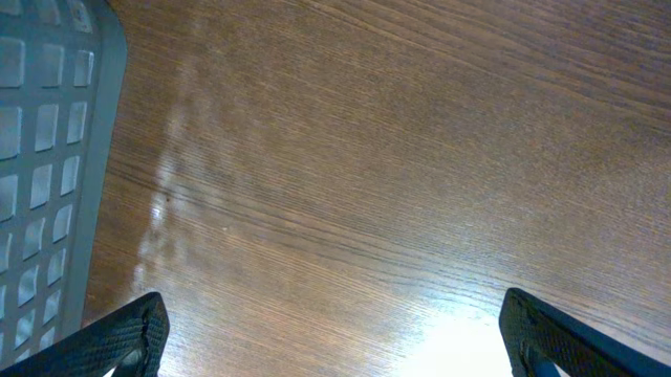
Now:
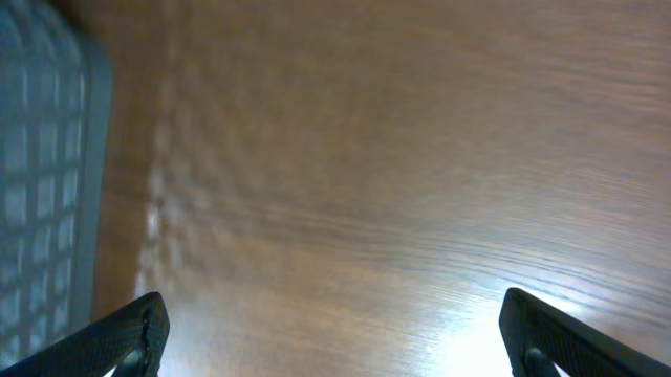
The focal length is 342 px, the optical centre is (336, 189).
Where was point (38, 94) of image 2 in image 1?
[38, 68]
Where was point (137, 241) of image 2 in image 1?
[141, 230]
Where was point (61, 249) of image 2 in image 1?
[56, 238]
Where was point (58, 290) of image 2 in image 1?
[50, 282]
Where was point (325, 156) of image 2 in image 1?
[354, 163]
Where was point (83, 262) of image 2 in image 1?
[80, 249]
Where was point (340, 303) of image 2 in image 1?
[351, 320]
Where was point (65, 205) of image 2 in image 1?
[63, 192]
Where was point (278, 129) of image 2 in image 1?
[305, 128]
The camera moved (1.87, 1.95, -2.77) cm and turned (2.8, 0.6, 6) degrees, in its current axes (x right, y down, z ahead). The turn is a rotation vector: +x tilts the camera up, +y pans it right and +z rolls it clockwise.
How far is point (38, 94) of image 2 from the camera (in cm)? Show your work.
Same point in image 1: (38, 68)
Lens distortion: small
Without the rotation = (38, 68) rotated by (-2.8, -0.6, -6) degrees = (26, 117)
Shift in y = 117 - 94 = 23 px
Pixels from centre = 117 - 189 = -72 px
Depth = (focal length * move down - pixels from centre * move ahead) / shift = (342 * 1.95 - (-72) * (-2.77)) / 23 = (666.9 - 199.44) / 23 = 467.46 / 23 = 20.3 cm
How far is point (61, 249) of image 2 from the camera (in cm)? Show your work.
Same point in image 1: (56, 238)
Lens distortion: small
Without the rotation = (56, 238) rotated by (-2.8, -0.6, -6) degrees = (55, 286)
Shift in y = 286 - 249 = 37 px
Pixels from centre = 286 - 189 = 97 px
Depth = (focal length * move down - pixels from centre * move ahead) / shift = (342 * 1.95 - 97 * (-2.77)) / 37 = (666.9 - (-268.69)) / 37 = 935.59 / 37 = 25.3 cm
